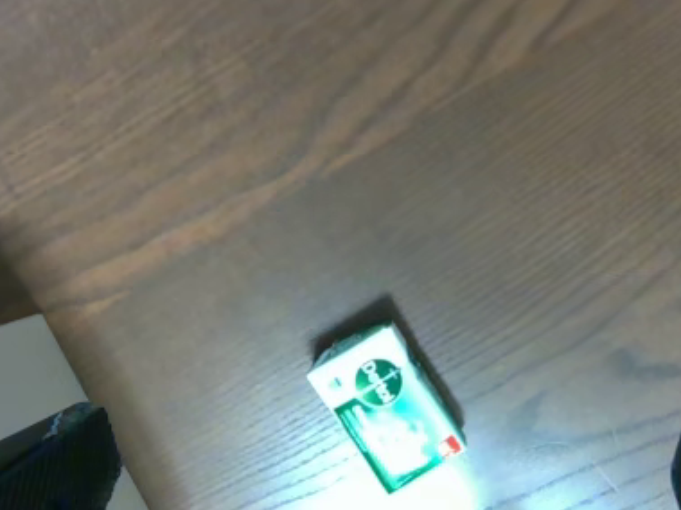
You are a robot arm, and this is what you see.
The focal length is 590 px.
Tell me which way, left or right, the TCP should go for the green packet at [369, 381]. left
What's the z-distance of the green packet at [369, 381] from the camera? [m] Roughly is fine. roughly 0.33 metres
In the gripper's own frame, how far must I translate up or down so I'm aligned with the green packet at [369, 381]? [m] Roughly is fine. down: 0.13 metres
